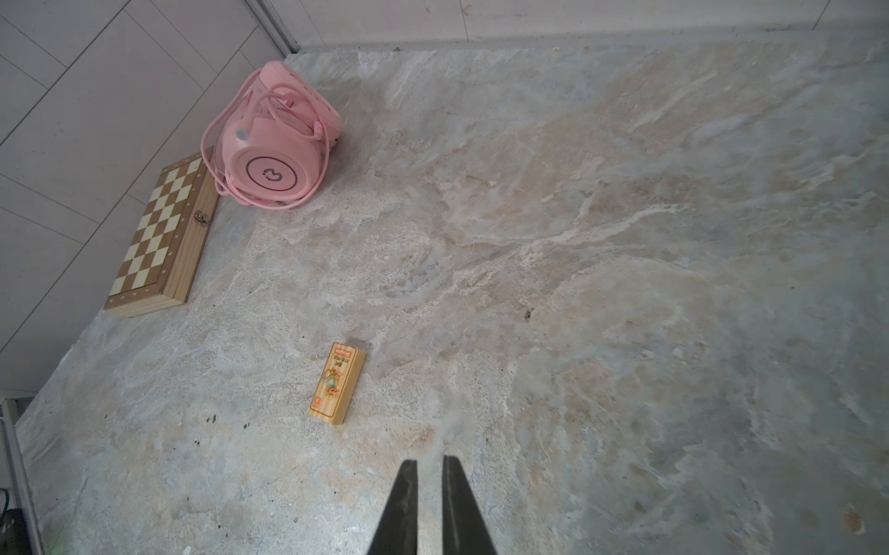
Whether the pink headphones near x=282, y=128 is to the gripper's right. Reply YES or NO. NO
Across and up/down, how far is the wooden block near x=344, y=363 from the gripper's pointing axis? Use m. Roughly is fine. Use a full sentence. In the gripper's own frame, pointing the fingers straight at the wooden block near x=344, y=363 calls for a shift of 0.07m left and 0.08m down.
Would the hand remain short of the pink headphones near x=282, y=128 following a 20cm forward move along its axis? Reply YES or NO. YES
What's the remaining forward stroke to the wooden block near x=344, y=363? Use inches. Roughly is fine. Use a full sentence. Counting only the direction the gripper points, the wooden block near x=344, y=363 is ahead of the jaw tips by 6in.
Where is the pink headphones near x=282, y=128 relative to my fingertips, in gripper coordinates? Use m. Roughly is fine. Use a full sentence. In the end effector's own frame, reaching the pink headphones near x=282, y=128 takes a move of 0.14m left, 0.09m up and 0.30m forward.
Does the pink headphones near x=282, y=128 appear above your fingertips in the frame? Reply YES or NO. YES.
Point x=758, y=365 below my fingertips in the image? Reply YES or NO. NO.
